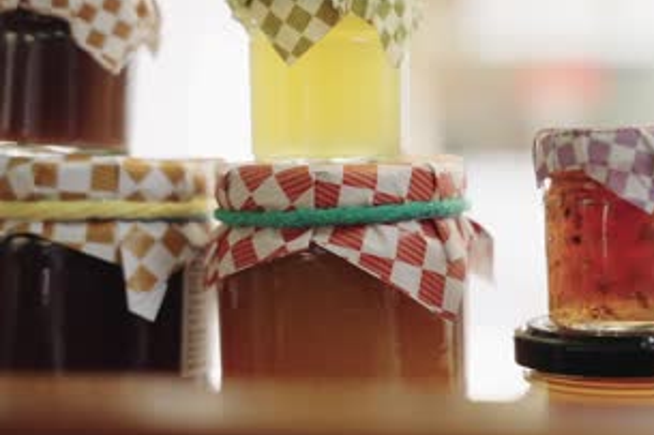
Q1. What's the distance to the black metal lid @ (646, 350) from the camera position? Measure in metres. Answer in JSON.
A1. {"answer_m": 0.511}

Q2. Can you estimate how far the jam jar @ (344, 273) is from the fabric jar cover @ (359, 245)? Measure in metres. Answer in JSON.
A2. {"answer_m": 0.011}

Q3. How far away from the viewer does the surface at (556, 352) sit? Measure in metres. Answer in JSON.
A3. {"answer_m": 0.523}

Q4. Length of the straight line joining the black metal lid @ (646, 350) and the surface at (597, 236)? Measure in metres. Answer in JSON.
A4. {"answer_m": 0.040}

